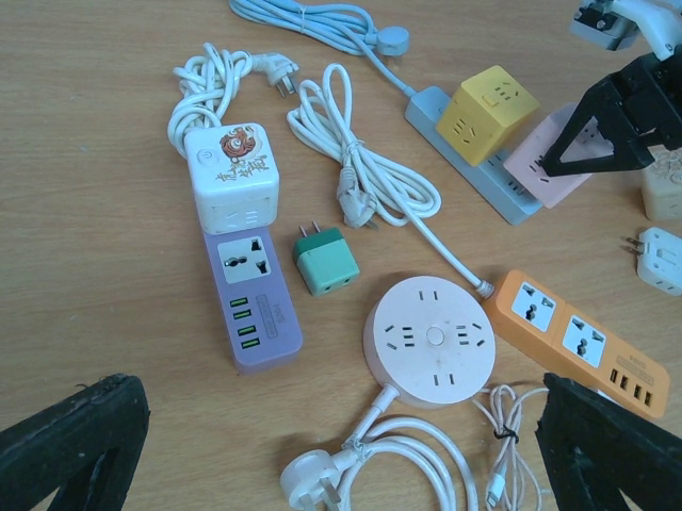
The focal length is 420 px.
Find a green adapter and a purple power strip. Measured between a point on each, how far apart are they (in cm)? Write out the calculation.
Green adapter: pixel (323, 256), depth ≈ 33.4 cm
Purple power strip: pixel (263, 330), depth ≈ 29.3 cm
Gap across the image ≈ 6.6 cm
Depth gap = 33.4 − 29.3 = 4.1 cm
Distance = √(gap across the image² + depth gap²) = √(6.6² + 4.1²) = 7.8 cm
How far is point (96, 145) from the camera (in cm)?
36.5
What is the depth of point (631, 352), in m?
0.348
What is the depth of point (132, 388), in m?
0.089
